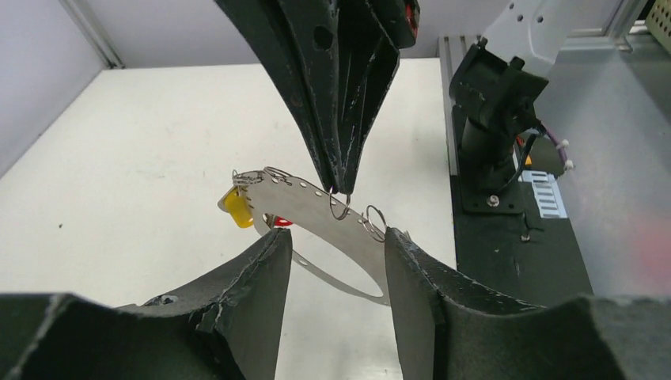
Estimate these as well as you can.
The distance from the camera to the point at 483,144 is 16.2 inches.
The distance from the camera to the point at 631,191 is 15.7 inches.
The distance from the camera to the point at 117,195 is 19.1 inches.
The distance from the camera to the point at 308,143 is 6.6 inches.
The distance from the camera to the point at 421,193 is 17.0 inches.
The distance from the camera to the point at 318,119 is 6.1 inches.
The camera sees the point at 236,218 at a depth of 9.2 inches.
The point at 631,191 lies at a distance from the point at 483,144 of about 7.1 inches.
